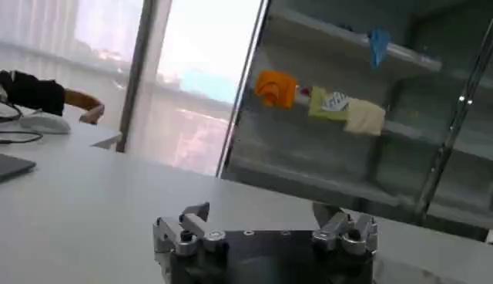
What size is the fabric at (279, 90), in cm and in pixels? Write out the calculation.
Physical span: about 17.5 cm
Endpoints: (256, 86), (294, 93)
Apparent span = sqrt((294 - 256)^2 + (93 - 86)^2) = 39 px
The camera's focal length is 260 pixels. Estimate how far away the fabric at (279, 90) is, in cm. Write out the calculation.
Distance = focal length * physical span / apparent span = 260 * 17.5 / 39 = 116.7 cm
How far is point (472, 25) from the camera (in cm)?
119.0
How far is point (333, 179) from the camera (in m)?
1.31
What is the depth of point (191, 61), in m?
1.68
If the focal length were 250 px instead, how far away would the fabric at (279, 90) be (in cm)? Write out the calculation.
Distance = focal length * physical span / apparent span = 250 * 17.5 / 39 = 112.2 cm
